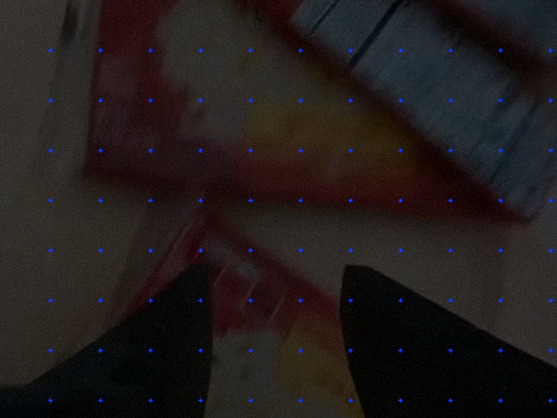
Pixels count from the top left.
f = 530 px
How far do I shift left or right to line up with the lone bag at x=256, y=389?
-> 0.4 cm left.
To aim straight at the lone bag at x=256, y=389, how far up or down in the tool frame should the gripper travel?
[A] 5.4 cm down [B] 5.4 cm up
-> [A] 5.4 cm down
